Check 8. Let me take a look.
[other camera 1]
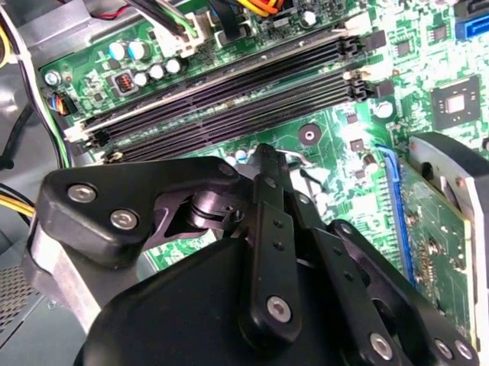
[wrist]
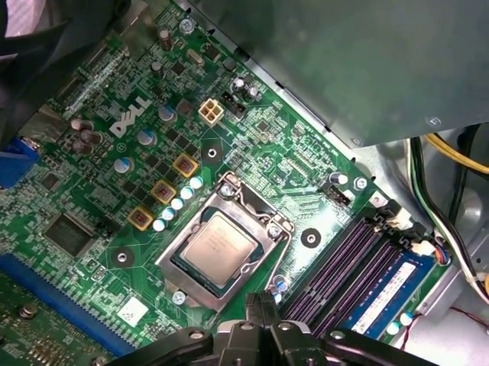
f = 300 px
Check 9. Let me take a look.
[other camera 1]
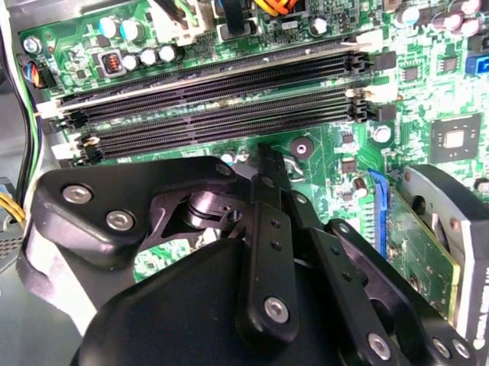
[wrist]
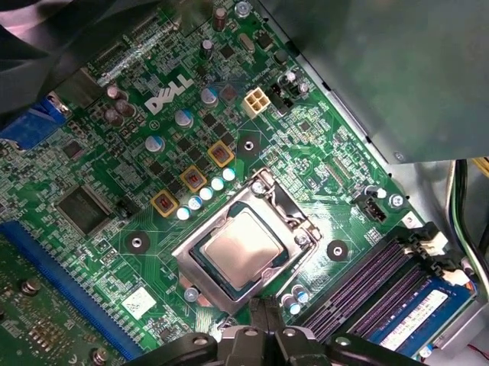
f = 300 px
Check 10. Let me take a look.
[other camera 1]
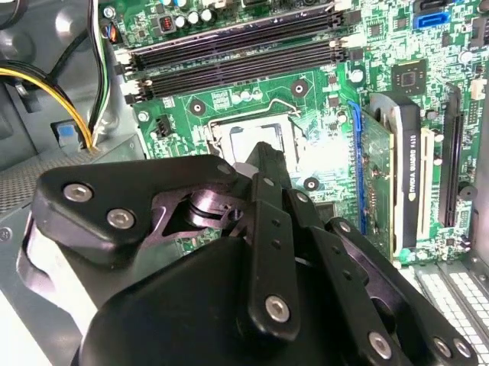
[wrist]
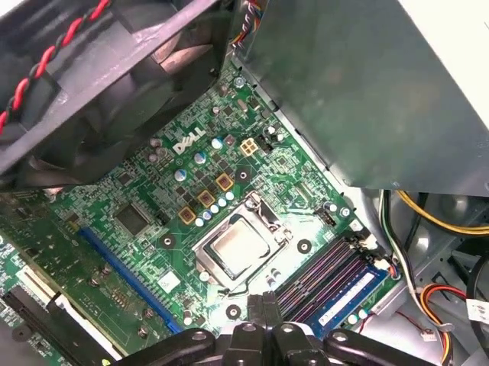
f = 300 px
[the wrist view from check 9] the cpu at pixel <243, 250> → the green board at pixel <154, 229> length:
47 millimetres
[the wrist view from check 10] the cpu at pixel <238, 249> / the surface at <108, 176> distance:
109 millimetres
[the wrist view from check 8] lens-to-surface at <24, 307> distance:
135 millimetres
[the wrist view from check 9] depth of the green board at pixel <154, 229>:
153 millimetres
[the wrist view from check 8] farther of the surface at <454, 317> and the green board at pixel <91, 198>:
The surface at <454, 317>
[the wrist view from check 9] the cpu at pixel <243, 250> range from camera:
154 millimetres
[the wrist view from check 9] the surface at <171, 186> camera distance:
154 millimetres
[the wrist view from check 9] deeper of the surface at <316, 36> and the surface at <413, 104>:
The surface at <316, 36>
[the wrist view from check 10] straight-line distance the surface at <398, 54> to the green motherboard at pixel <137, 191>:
183 millimetres
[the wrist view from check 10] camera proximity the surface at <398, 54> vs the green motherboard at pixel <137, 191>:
The surface at <398, 54>
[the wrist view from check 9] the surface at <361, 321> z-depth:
160 millimetres
